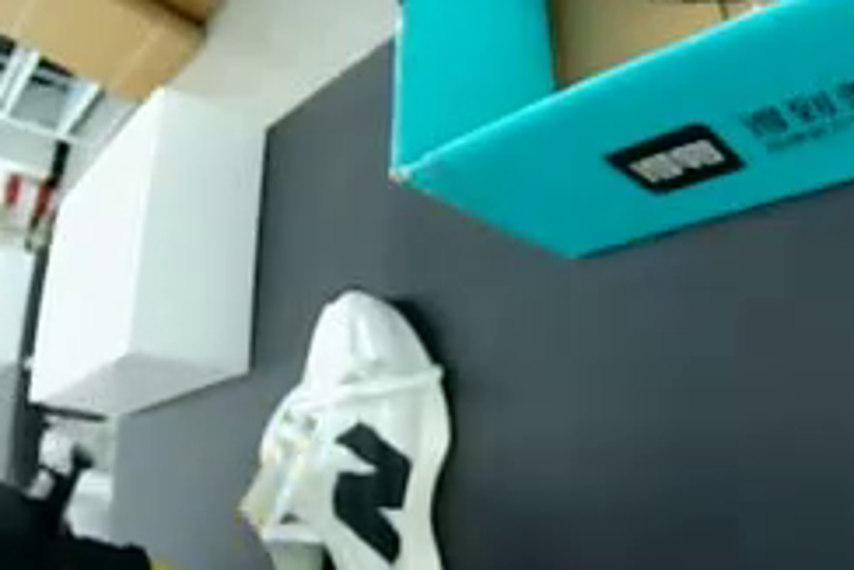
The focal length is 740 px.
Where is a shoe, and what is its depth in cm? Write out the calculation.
Position in the image: (337, 498)
Opposite edges: (254, 481), (432, 487)
Size in the image = √((432 - 254)² + (487 - 481)²) = 178 px
Real size ≈ 12.5 cm
Depth = focal length · real size / size in the image = 740 · 12.5 / 178 = 52.0 cm
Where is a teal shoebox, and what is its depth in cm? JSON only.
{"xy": [523, 148], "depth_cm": 34.2}
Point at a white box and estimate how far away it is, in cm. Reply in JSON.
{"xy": [148, 278], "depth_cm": 70.3}
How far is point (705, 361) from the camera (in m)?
0.39
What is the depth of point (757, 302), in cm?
37.6
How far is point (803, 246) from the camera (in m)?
0.36
